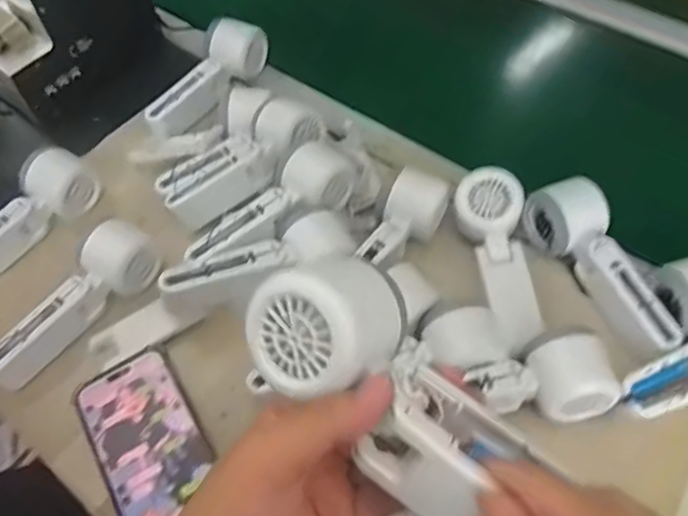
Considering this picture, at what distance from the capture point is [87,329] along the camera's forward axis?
0.534 meters

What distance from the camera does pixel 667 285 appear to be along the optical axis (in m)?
0.489

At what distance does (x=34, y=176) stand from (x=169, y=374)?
0.243m

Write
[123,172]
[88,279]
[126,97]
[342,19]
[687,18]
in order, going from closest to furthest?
[88,279], [123,172], [126,97], [687,18], [342,19]

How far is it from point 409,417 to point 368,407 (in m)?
0.018

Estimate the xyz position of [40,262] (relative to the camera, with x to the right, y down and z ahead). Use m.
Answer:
(-0.295, 0.004, 0.596)

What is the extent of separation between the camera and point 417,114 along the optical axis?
2409 millimetres

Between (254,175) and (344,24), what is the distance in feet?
5.855

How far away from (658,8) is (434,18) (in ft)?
4.059

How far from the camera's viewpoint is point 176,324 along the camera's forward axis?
524 mm

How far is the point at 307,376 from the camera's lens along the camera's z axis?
0.856ft

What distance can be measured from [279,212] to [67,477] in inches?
10.60

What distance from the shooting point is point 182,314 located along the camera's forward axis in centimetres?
52.4

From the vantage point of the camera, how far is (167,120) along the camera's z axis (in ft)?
2.127

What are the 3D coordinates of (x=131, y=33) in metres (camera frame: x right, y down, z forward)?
(-0.240, -0.253, 0.691)

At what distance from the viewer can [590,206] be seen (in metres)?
0.535

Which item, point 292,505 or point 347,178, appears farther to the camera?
point 347,178

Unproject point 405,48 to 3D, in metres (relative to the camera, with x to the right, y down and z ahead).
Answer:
(0.228, -0.781, 2.307)

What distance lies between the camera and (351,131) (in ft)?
2.103

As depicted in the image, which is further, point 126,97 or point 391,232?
point 126,97

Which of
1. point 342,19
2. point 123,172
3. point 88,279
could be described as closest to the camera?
point 88,279

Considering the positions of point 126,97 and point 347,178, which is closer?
point 347,178

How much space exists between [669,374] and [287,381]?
0.332 m
